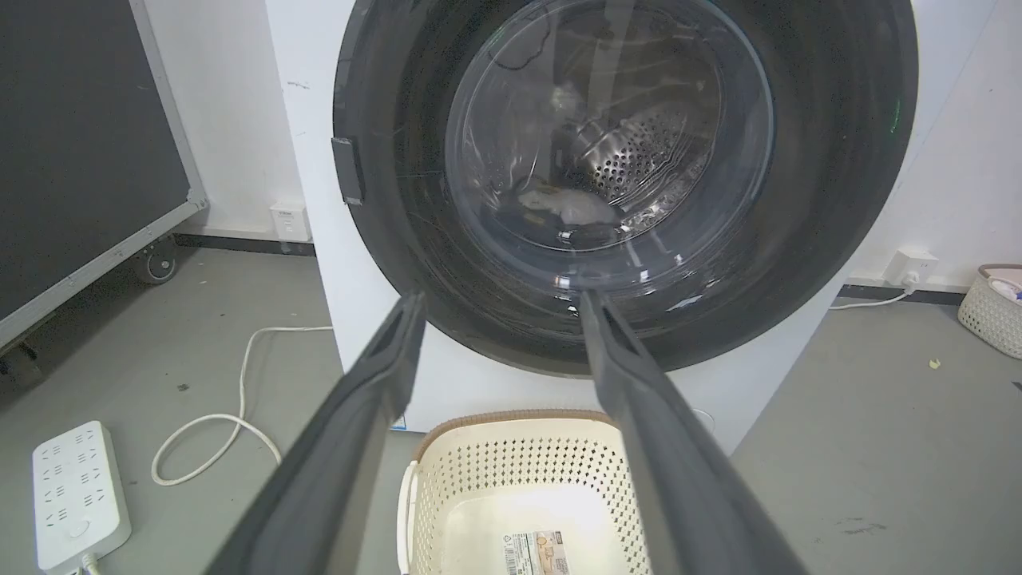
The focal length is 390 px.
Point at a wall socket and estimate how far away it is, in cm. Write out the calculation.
Location: (913, 260)
Edge pixels: (899, 286), (921, 250)
Size in pixels = sqrt((921 - 899)^2 + (286 - 250)^2) = 42 px
Physical size: about 10.6 cm
Depth = focal length * physical size / size in pixels = 390 * 10.6 / 42 = 98.4 cm
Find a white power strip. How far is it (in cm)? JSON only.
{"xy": [83, 525], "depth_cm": 48.4}
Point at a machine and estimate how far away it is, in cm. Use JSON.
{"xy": [633, 148], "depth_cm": 39.8}
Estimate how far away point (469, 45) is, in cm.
33.2
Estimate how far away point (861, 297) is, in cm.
104.6
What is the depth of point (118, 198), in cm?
79.3
